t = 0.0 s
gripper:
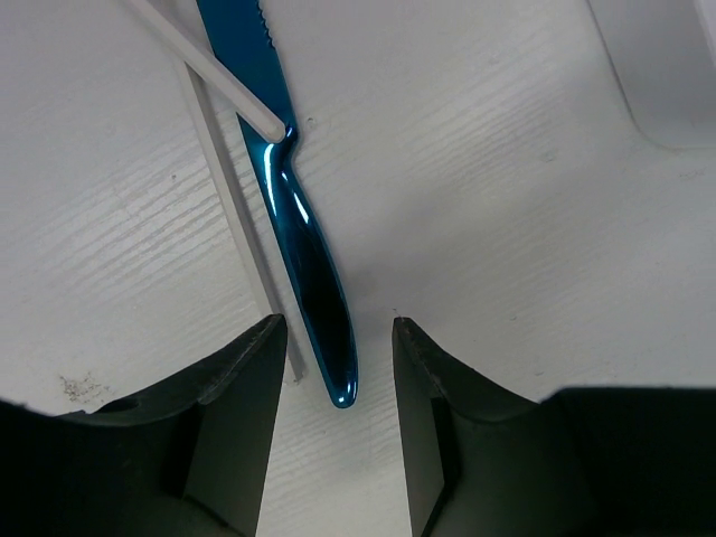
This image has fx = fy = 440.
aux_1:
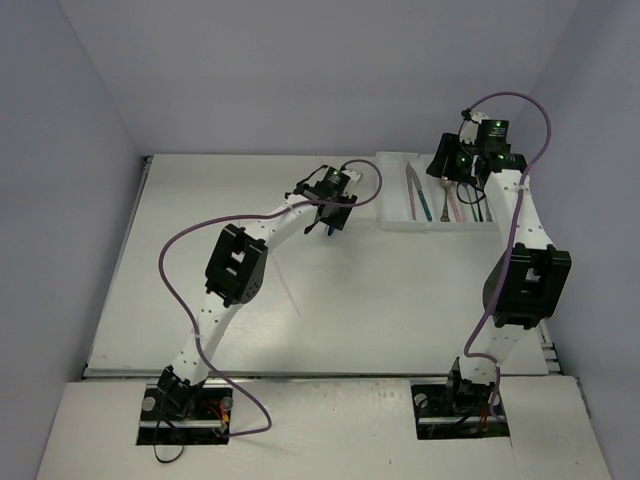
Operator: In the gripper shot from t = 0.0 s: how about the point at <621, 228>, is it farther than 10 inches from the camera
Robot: no
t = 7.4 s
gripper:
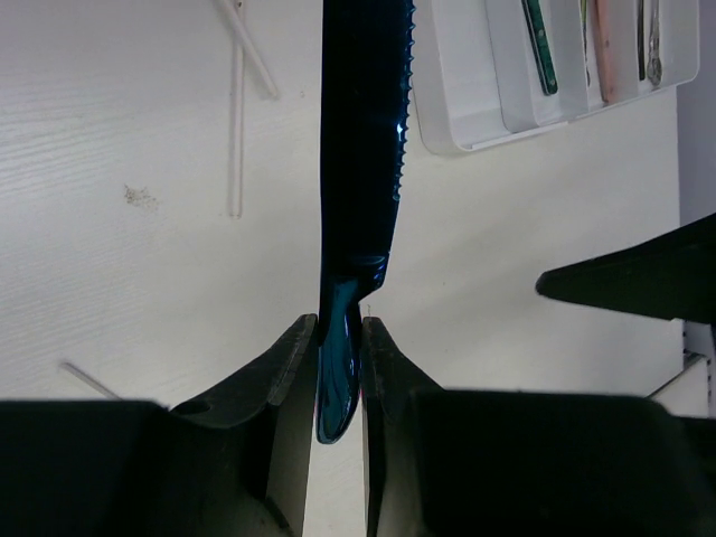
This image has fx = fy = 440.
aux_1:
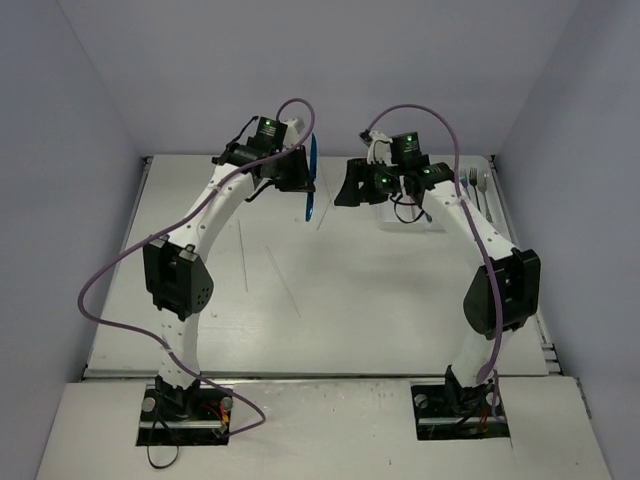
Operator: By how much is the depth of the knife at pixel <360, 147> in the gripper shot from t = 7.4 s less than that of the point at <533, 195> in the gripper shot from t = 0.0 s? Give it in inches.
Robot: 1.8 inches
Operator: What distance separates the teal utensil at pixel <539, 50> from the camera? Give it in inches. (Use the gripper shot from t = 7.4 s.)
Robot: ~16.2 inches
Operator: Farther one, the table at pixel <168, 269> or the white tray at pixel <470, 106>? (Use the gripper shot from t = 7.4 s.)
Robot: the white tray
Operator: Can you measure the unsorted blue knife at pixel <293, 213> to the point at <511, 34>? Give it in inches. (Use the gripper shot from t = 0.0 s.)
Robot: ~3.7 inches
